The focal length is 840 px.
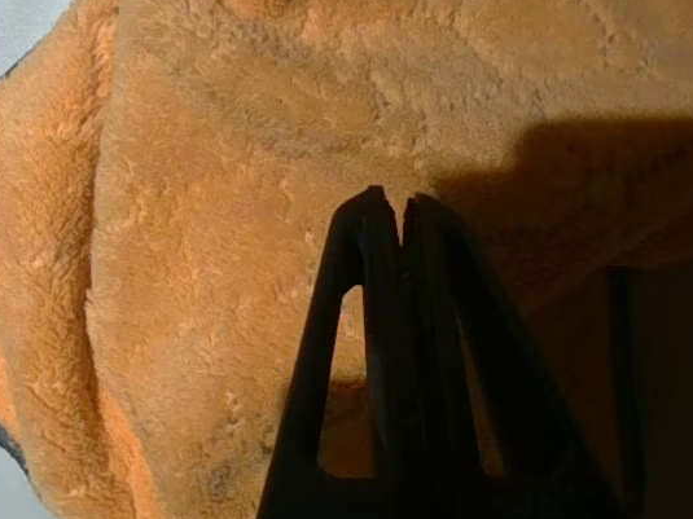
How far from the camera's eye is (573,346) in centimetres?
20.0

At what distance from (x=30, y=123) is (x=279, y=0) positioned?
68 mm

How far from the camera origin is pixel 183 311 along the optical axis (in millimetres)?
187

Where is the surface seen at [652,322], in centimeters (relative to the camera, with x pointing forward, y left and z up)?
(20.9, -7.6, -1.6)

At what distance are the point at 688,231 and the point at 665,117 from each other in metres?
0.028

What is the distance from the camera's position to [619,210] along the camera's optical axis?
0.538 ft

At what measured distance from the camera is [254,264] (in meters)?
0.179

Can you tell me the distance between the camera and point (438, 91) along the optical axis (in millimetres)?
162

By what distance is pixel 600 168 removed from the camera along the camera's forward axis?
0.162 meters

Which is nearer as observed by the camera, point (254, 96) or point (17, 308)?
point (254, 96)

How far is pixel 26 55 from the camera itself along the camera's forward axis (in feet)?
0.666

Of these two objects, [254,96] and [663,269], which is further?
[663,269]

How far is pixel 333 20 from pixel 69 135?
67 millimetres

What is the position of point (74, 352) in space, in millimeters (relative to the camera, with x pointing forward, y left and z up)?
(203, 67, -23)

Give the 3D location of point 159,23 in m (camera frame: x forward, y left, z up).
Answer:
(0.159, 0.036, 0.045)

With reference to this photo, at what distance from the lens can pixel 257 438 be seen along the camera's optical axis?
18.7 centimetres

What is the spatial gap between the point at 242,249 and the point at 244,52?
0.043 m

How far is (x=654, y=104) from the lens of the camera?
6.71 inches

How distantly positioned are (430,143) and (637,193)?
4.5 cm

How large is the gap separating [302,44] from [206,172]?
3.3 cm
